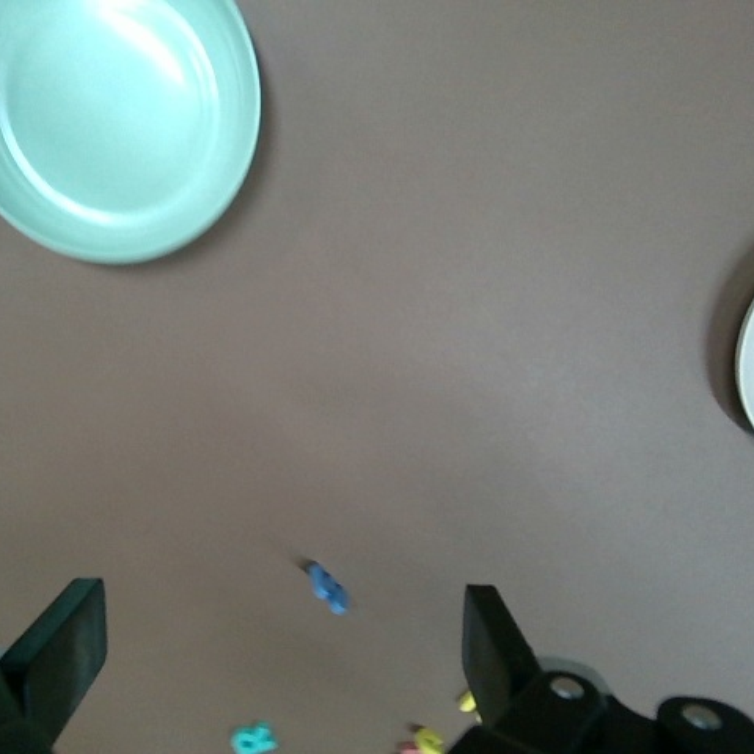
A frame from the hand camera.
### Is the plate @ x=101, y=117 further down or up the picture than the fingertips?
up

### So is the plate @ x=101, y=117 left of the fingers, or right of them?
left

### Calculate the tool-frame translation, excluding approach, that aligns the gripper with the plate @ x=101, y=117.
left: 13.6 cm; up: 21.6 cm

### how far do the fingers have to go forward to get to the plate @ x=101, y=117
25.1 cm

